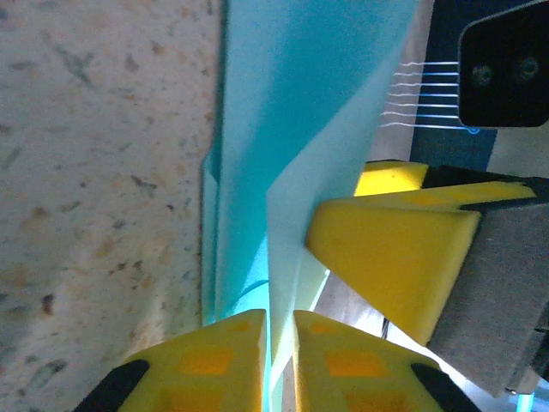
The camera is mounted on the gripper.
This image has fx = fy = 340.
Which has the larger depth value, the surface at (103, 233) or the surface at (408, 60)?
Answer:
The surface at (408, 60)
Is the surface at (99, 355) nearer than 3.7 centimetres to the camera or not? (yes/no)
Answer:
No
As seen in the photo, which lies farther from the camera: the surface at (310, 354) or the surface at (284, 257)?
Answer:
The surface at (284, 257)
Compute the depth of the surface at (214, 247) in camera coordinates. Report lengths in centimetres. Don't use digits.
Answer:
Nine centimetres
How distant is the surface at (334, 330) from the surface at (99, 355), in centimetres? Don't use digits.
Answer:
Five centimetres
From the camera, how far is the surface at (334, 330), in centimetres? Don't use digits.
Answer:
Eight centimetres
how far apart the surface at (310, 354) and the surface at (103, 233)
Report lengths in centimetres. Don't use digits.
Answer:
Five centimetres
